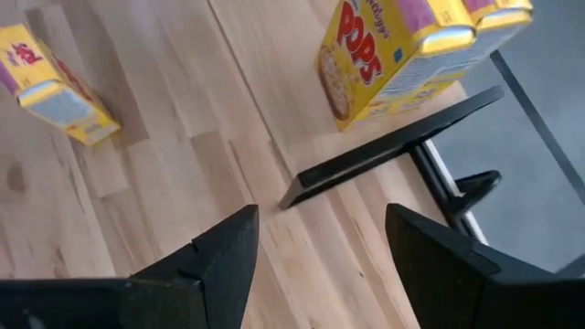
Q: Teleop check — nudging the hand 40 cm forward, would it still be short of the yellow cereal box near [49, 90]?
A: no
Q: On which side, left or right, of the fingers is the yellow cereal box near [49, 90]?
A: left
Q: In the wrist cam, what up/down offset separates the end effector's pointing axis from the yellow cereal box near [49, 90]?
A: up 2.6 cm
